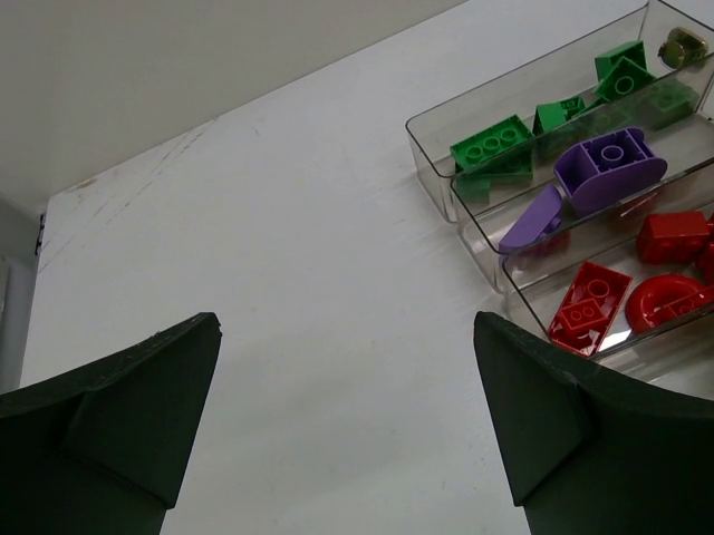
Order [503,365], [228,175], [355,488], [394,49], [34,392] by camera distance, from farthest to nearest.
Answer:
[394,49]
[228,175]
[355,488]
[503,365]
[34,392]

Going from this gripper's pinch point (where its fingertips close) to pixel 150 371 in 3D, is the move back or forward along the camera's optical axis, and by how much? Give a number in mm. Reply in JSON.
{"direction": "back", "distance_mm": 46}

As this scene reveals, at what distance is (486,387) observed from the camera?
13.7 centimetres

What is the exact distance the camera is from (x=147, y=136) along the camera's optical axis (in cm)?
54.0

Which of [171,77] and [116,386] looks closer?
[116,386]

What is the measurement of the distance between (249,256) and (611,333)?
30.8 centimetres

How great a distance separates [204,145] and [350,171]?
8.12 inches

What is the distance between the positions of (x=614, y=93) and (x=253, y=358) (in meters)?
0.376

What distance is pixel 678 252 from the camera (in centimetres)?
29.2

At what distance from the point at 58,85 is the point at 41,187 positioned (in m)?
0.153

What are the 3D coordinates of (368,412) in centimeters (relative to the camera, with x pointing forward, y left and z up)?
(31.2, -0.6, -10.0)

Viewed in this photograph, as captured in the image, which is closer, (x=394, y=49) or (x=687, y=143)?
(x=687, y=143)

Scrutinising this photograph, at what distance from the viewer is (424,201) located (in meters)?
0.394

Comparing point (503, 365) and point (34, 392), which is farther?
point (503, 365)

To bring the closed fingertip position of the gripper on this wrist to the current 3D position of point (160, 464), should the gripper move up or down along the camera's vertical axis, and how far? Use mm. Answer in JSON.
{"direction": "down", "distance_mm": 32}

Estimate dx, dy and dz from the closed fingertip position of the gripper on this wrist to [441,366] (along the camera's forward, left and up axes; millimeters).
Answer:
(165, -64, -50)

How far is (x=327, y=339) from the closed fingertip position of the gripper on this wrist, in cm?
20.5

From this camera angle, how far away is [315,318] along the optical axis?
0.363 meters

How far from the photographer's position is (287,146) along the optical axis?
48.3 cm

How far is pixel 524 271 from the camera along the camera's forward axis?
12.11 inches

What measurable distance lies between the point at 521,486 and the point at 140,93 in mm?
549

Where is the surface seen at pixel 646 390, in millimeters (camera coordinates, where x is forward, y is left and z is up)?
(79, -52, -21)

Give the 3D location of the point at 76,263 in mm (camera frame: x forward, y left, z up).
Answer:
(483, 317, 11)

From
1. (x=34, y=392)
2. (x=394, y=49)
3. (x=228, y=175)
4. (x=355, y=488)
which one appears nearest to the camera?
(x=34, y=392)

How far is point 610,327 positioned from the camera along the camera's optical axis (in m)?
0.294

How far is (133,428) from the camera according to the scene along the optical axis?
96mm

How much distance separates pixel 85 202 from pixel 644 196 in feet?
1.919
